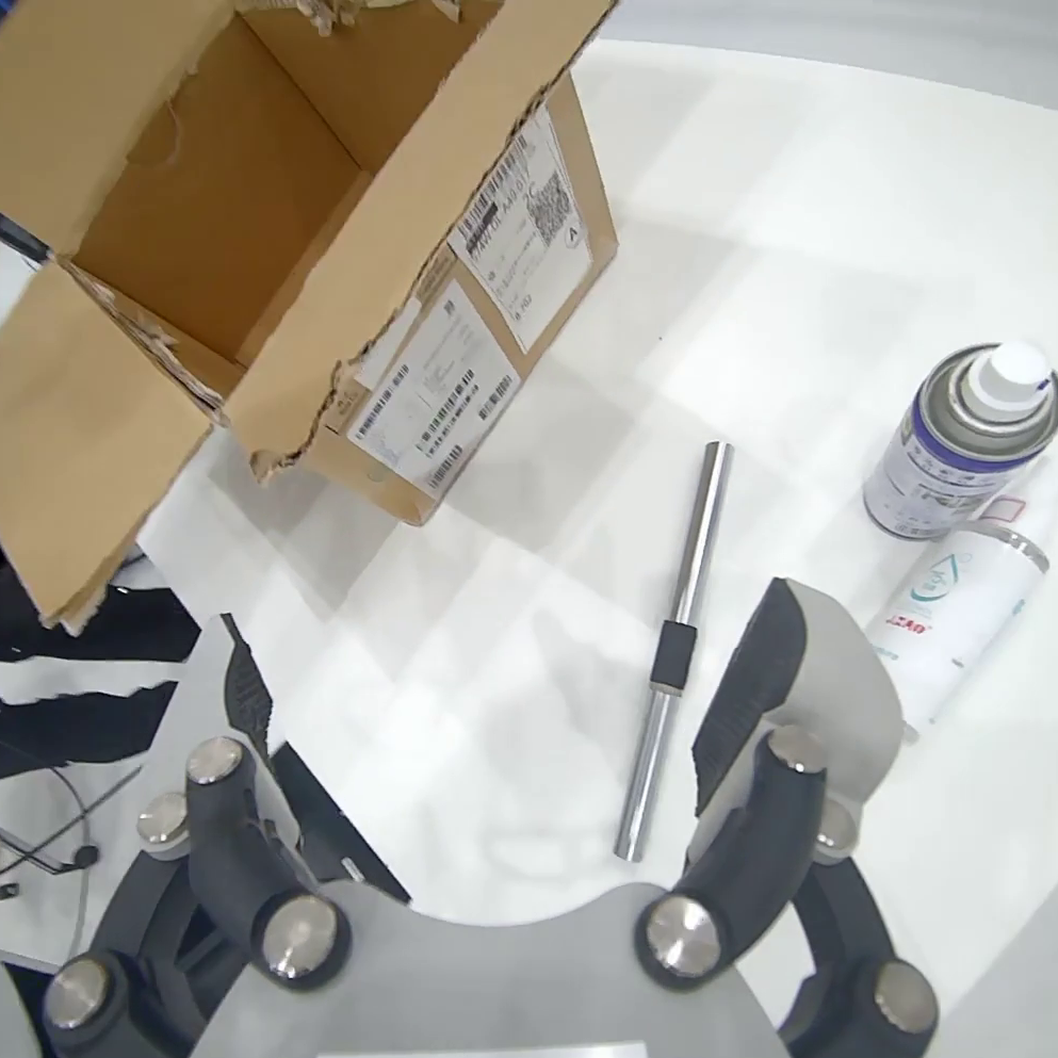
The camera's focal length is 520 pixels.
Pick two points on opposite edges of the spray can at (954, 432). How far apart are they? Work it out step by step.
Actual span ≈ 4.5 cm
Edge pixels: (917, 392), (1003, 486)
Span in the image = √((1003 − 917)² + (486 − 392)²) = 127 px
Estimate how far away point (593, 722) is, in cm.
28.9
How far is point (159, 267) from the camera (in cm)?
41.1
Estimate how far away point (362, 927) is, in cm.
6.3
